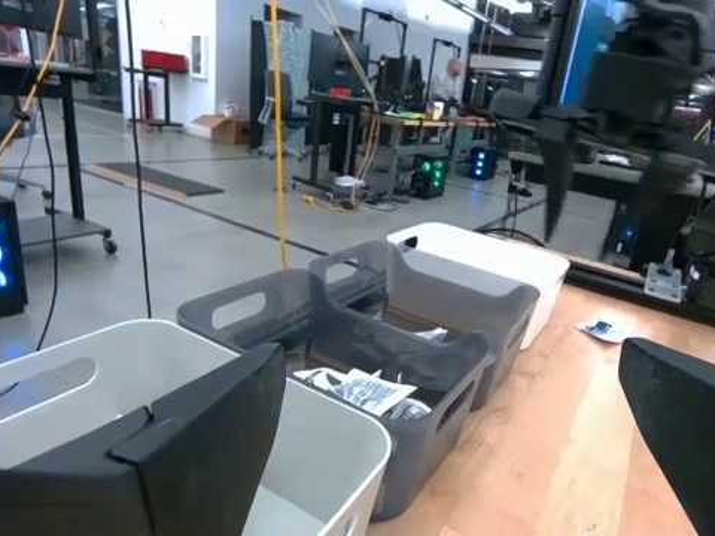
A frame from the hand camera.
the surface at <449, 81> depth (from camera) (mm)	4481
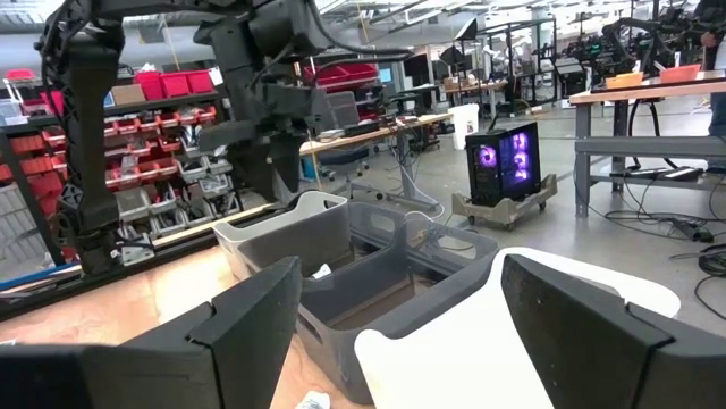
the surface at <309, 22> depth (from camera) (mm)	393
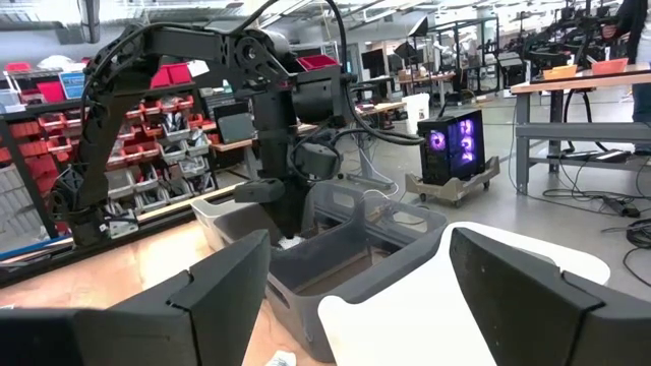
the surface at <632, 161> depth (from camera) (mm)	1996
